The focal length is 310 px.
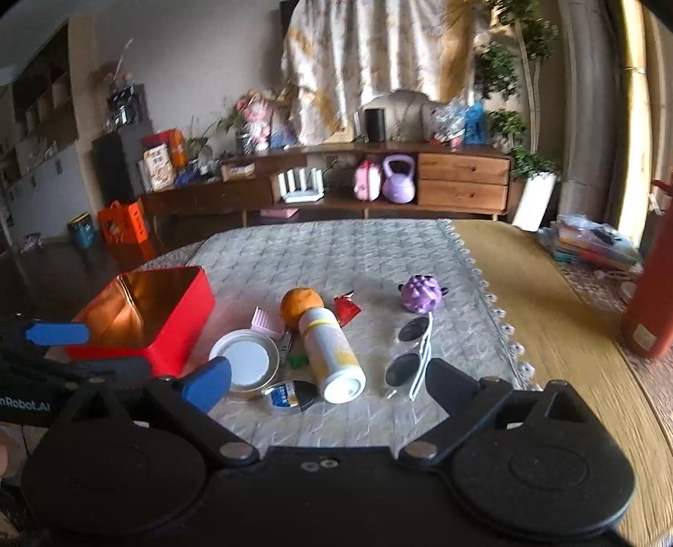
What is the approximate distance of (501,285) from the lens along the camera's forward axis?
43.3cm

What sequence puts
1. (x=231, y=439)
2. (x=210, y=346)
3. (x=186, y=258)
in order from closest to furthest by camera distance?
(x=231, y=439) → (x=210, y=346) → (x=186, y=258)

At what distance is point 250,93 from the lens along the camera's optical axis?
5.668 feet

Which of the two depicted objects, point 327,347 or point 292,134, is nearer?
point 327,347

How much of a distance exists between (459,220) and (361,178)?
3.671ft

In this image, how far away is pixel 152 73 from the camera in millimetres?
1760

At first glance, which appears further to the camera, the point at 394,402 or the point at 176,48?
the point at 176,48

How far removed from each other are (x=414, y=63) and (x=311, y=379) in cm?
174.5

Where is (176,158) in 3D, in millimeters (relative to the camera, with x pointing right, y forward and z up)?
(-1181, 2058, 988)

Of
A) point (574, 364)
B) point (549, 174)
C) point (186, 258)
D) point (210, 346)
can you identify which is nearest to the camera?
point (574, 364)

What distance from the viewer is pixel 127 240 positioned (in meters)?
2.087

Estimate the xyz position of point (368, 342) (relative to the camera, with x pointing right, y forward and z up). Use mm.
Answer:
(44, 366, -65)

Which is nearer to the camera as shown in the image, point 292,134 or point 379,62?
point 379,62

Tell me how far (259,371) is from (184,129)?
94.11 inches

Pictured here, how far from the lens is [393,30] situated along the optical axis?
4.197 feet

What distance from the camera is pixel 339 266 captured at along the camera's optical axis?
1.706ft

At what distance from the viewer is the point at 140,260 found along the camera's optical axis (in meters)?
1.856

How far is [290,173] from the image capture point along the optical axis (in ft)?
6.115

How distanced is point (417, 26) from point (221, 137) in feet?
4.997

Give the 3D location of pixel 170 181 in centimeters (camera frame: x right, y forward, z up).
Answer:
(-121.9, 207.1, 80.7)

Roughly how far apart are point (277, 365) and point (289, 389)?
0.029 meters

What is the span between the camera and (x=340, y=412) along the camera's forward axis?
0.287m

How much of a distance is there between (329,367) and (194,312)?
0.217m
